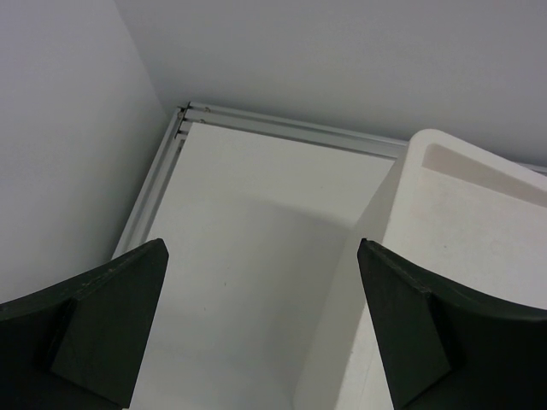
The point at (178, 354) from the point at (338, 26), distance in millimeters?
roughly 502 millimetres
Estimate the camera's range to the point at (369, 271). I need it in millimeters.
roughly 132 millimetres
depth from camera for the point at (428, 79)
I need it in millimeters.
roughly 503 millimetres
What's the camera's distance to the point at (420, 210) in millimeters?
roughly 283 millimetres
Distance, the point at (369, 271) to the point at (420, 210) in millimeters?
roughly 175 millimetres
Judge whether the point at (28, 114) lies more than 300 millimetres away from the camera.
yes
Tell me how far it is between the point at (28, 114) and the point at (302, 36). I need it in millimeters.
roughly 373 millimetres
